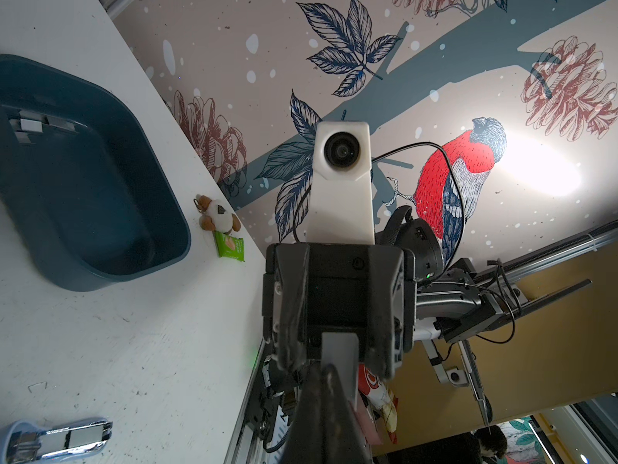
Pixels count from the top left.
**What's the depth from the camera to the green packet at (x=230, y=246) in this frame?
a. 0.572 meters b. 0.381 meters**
a

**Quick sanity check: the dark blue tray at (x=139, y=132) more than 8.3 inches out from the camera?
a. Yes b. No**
a

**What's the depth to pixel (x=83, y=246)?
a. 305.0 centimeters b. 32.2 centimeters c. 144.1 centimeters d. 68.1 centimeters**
b

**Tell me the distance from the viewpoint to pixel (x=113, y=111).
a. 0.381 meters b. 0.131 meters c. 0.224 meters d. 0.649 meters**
a

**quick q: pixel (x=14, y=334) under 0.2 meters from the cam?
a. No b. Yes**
a

